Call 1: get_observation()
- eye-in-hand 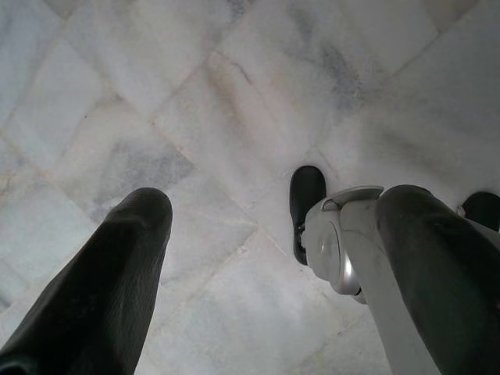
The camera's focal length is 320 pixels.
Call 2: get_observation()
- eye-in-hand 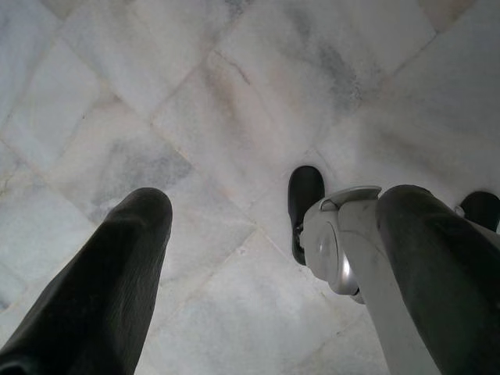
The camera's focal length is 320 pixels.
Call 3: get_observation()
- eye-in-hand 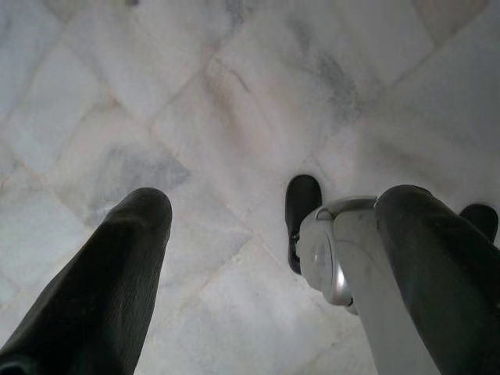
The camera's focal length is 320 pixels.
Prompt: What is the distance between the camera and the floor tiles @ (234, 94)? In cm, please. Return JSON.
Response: {"estimate_cm": 58.0}

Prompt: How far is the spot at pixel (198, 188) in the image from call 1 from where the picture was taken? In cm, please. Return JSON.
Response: {"estimate_cm": 60.7}

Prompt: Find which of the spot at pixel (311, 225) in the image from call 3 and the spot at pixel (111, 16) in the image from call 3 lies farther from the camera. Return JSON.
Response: {"estimate": "spot at pixel (111, 16) in the image from call 3"}

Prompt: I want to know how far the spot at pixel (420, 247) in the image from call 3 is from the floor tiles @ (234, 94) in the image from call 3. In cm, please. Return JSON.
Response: {"estimate_cm": 54.1}

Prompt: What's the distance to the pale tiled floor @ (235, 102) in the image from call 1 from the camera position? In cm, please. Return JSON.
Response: {"estimate_cm": 58.2}

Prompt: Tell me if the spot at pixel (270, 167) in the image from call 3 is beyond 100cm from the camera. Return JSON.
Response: {"estimate": false}

